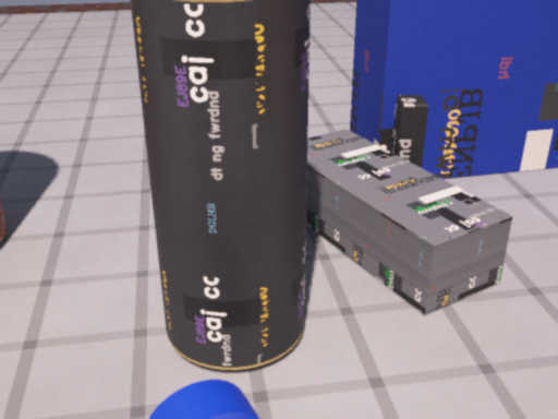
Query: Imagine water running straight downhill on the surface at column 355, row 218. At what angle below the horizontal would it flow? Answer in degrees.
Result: about 90°
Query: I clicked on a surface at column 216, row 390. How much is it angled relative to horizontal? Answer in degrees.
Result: about 19°
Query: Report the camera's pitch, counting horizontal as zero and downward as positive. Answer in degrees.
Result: about 28°
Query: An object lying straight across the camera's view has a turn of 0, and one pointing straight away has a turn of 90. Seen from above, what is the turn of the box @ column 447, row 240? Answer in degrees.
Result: about 59°
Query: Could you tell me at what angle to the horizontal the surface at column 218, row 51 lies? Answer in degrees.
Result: about 90°
